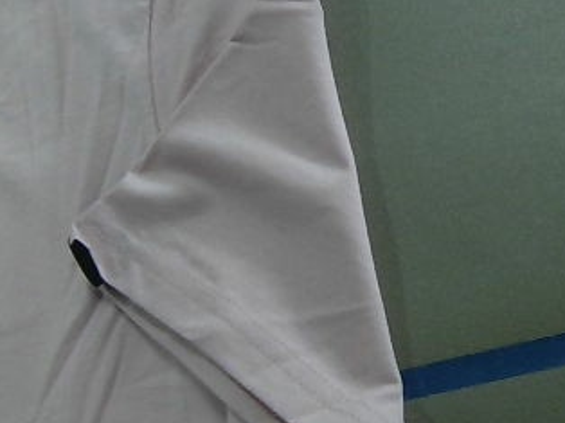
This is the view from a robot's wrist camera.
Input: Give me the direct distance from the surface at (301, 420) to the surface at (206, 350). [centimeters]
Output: Around 4.0cm.
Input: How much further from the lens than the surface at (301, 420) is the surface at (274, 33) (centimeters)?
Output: Around 4.7cm.
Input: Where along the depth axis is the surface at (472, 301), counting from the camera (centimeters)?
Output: Around 27.3cm.
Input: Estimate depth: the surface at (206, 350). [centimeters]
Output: Around 28.3cm.
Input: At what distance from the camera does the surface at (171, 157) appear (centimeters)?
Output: Around 31.1cm.
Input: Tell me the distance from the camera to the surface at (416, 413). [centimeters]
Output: Around 27.1cm.
